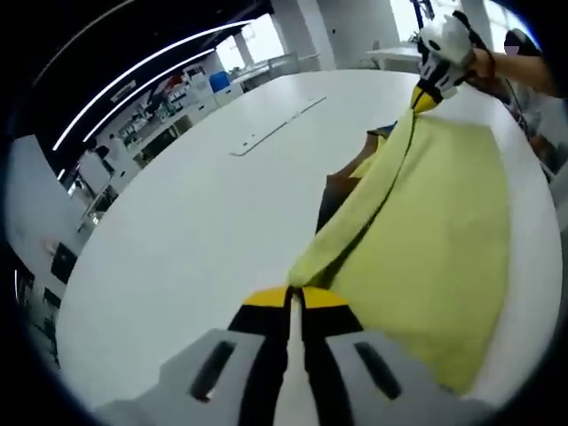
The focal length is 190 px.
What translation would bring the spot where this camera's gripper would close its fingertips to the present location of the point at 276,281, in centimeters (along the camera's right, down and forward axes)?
(-1.1, 1.4, 3.4)

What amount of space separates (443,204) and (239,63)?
635.3cm

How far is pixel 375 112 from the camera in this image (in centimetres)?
30.9

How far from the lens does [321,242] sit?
0.149m

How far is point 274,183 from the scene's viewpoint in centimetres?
25.0

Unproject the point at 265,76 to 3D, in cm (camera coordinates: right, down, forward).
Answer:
(-39.1, -197.3, 225.2)

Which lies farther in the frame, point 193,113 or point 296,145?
point 193,113

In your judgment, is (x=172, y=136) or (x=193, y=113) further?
(x=172, y=136)

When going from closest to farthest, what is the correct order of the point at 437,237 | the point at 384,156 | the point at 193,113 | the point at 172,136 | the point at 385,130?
1. the point at 437,237
2. the point at 384,156
3. the point at 385,130
4. the point at 193,113
5. the point at 172,136

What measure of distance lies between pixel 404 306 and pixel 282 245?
0.125 m

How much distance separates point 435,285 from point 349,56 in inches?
194.44

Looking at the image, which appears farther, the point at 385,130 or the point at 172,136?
the point at 172,136

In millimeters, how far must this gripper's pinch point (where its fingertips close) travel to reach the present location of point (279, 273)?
41

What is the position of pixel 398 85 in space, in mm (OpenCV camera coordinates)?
(314, -367, 397)

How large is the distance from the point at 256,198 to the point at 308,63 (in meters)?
3.836

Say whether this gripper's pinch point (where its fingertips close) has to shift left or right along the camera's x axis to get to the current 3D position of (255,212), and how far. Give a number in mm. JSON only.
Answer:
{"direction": "left", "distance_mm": 42}

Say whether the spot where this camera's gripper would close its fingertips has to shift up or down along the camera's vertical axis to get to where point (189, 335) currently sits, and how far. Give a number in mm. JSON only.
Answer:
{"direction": "down", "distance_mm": 80}

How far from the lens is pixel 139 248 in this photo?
10.27 inches

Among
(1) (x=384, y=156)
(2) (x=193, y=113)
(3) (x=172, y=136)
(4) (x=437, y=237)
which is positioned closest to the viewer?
(4) (x=437, y=237)

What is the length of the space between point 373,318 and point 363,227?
79 mm

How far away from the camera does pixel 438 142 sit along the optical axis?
0.646ft

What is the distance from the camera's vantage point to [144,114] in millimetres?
3517

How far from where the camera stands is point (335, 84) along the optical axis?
0.501 meters

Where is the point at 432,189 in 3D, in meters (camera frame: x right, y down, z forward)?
(0.150, -0.021, 0.158)

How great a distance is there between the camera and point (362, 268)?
137mm

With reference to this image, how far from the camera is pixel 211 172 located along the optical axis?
33.5 centimetres

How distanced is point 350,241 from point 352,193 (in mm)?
47
